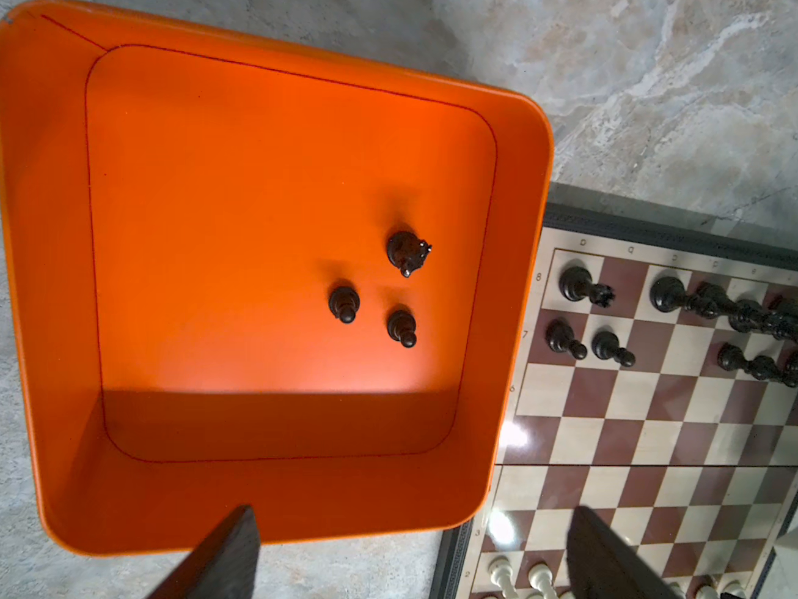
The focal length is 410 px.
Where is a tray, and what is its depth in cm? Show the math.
Location: (43, 292)
Opposite edges: (9, 283), (538, 241)
Size in pixels = sqrt((538 - 9)^2 + (283 - 241)^2) = 531 px
Real size: about 18.5 cm
Depth = focal length * real size / size in pixels = 410 * 18.5 / 531 = 14.3 cm
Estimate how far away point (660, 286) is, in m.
0.24
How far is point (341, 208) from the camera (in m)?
0.20
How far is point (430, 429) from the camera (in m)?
0.24
